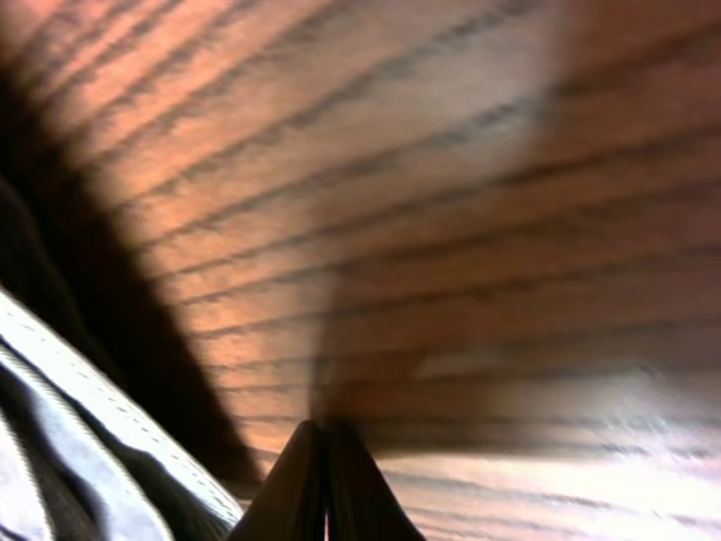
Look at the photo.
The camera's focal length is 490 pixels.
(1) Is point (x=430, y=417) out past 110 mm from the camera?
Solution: No.
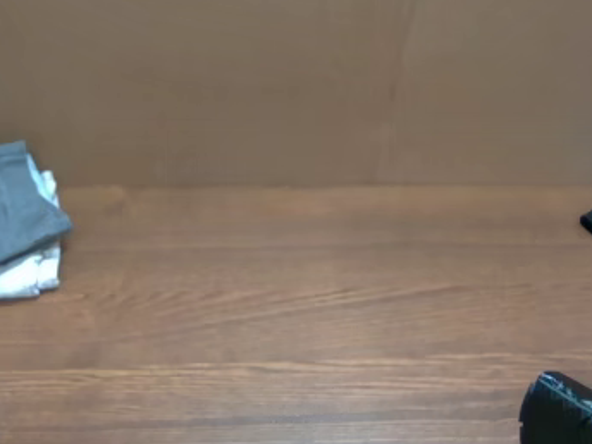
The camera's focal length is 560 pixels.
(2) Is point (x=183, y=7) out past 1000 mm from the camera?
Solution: No.
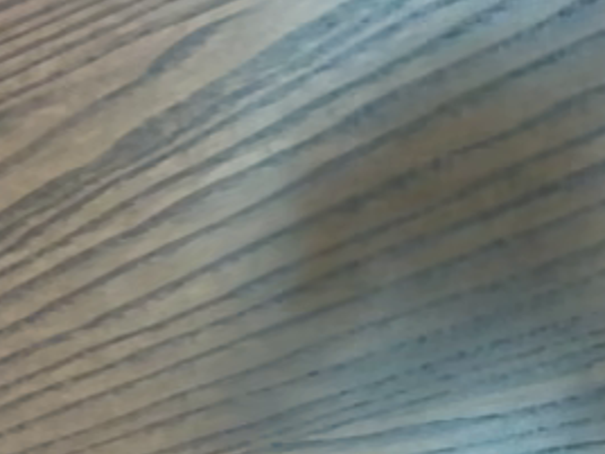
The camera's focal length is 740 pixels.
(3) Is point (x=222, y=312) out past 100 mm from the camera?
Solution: Yes.
